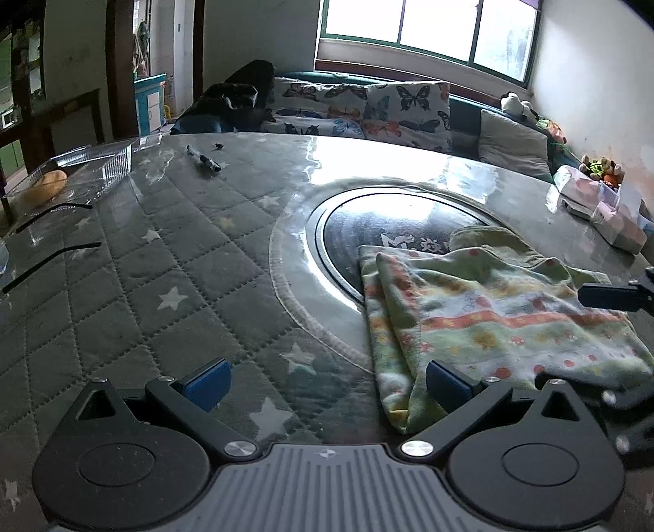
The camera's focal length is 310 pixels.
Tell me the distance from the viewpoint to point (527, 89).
204.5 cm
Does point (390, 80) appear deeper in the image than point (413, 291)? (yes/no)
Yes
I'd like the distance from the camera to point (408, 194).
37.4 cm
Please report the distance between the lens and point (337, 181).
37.6 cm
